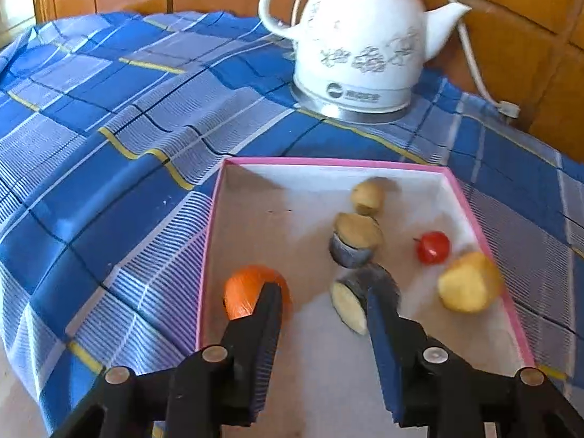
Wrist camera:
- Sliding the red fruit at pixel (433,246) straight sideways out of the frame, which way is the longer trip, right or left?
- left
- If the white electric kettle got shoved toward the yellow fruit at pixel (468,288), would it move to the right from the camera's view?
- yes
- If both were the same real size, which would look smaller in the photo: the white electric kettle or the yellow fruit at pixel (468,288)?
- the white electric kettle
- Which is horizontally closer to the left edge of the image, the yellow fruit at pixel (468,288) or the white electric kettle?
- the white electric kettle
